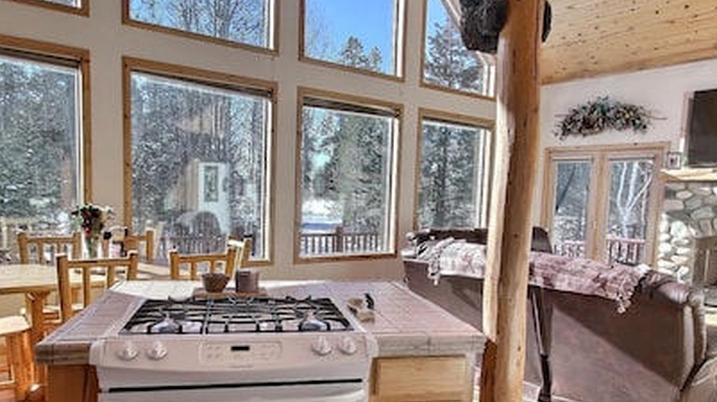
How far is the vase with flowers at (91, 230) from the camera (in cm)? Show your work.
Edge pixels: (91, 203), (91, 258)
Physical size ≈ 35.9 cm
Size in the image = 258 − 203 = 55 px
Focal length ≈ 520 px
Distance = focal length × physical size ÷ size in the image = 520 × 35.9 ÷ 55 = 339.4 cm
